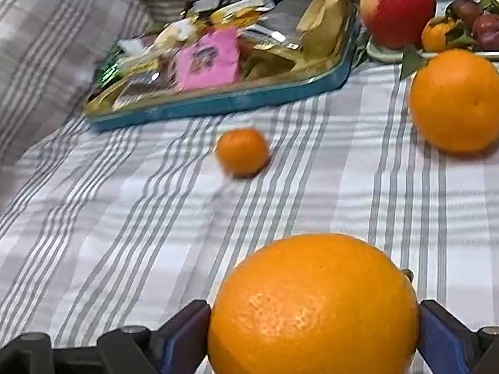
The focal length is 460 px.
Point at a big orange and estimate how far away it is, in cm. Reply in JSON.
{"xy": [311, 340], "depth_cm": 11.0}
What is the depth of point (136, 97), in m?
0.434
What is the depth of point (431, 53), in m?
0.401
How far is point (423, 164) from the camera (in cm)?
31.4
